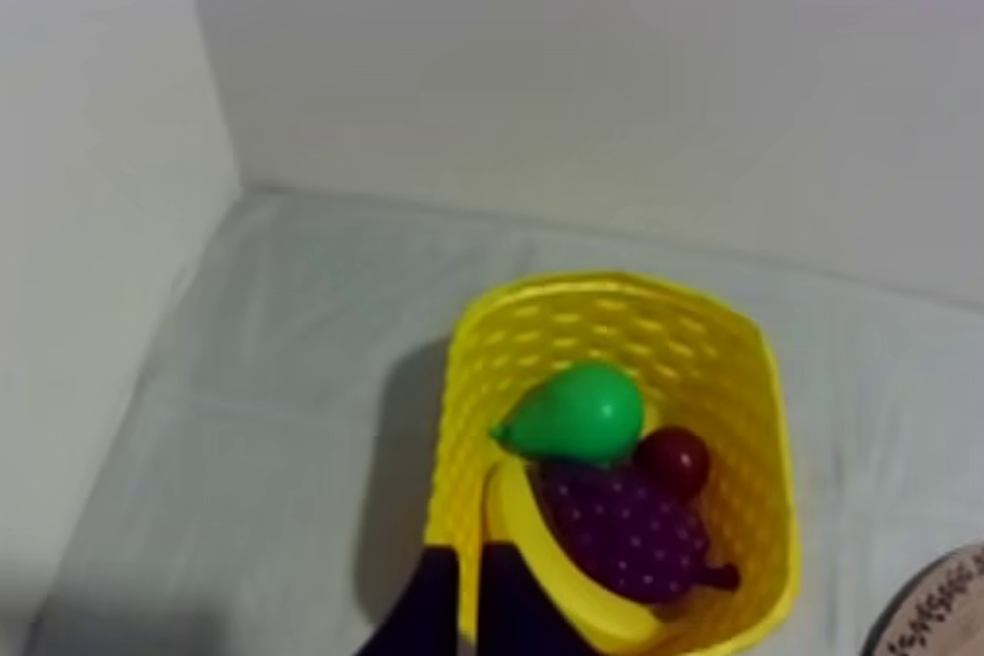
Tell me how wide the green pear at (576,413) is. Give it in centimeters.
8.3 centimeters
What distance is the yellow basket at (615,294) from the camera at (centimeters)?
46.5 centimeters
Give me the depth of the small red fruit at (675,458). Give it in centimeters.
45.2 centimeters
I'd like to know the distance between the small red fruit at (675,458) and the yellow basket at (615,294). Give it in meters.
0.109 meters
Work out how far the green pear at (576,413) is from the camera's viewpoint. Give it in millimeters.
468 millimeters
